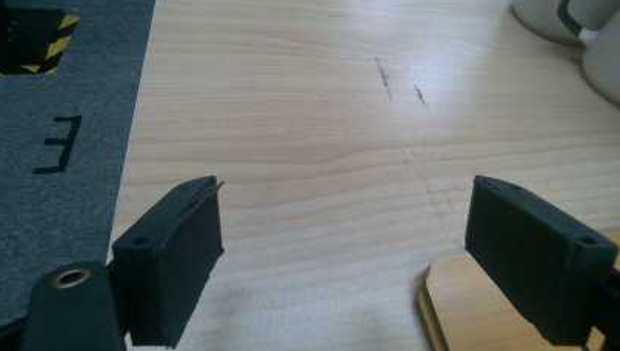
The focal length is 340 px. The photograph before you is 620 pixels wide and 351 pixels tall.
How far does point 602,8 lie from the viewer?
0.242 meters

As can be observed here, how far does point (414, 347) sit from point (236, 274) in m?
0.074

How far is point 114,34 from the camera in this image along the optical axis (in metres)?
1.183

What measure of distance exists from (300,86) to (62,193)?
33.74 inches

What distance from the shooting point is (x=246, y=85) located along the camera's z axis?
20.0 cm

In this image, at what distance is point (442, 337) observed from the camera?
0.124m

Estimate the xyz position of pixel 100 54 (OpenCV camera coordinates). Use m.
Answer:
(-0.703, -0.405, 1.114)

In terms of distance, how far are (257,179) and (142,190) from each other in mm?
52

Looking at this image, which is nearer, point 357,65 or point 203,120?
point 203,120

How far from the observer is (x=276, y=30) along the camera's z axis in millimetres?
237

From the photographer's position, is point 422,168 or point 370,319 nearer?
point 370,319

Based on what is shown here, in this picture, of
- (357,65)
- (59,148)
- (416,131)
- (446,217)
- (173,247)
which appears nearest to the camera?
(173,247)

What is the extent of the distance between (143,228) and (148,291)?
0.041 ft

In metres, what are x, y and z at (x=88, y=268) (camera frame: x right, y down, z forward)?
(-0.040, 0.017, 0.060)

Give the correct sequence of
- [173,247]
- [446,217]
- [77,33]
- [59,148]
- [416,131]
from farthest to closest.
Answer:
[77,33], [59,148], [416,131], [446,217], [173,247]

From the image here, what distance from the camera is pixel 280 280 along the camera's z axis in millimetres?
134

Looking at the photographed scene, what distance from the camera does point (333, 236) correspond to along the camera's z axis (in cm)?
14.8

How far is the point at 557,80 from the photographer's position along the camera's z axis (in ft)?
0.803

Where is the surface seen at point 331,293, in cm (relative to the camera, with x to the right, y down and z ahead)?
(0.9, 4.7, 13.3)

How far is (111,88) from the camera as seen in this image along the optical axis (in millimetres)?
1029

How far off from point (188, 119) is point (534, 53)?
267 mm

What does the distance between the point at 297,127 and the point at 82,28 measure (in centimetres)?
137.5

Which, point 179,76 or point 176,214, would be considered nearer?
point 176,214
